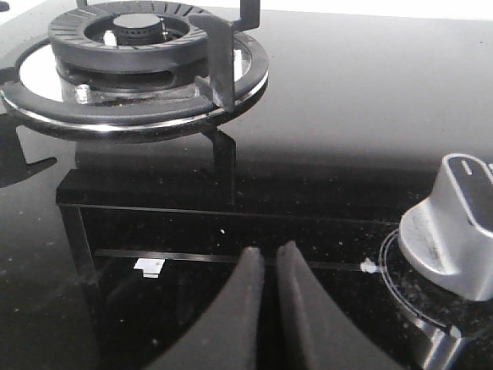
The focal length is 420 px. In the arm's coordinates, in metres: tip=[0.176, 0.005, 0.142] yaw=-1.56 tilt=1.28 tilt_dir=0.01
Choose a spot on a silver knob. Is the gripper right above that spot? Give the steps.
Silver knob: pixel (463, 227)
Spot straight below the gripper: (262, 346)
Error right in the picture: about 0.063 m
Error up in the picture: about 0.022 m
Picture right, in the arm's axes = (cos(yaw), sin(yaw)) = (cos(-1.56), sin(-1.56)) = (0.011, -1.000)
Picture up, in the arm's axes = (-sin(yaw), cos(yaw)) = (1.000, 0.011)
Move = error right * picture right + error up * picture up = 0.063 * (0.011, -1.000) + 0.022 * (1.000, 0.011) = (0.023, -0.063) m
New position = tip + move = (0.176, 0.005) + (0.023, -0.063) = (0.199, -0.058) m
Length of the move = sqrt(0.023^2 + (-0.063)^2) = 0.067 m
Lined up (within 0.02 m)? 0.067 >= 0.02, so no
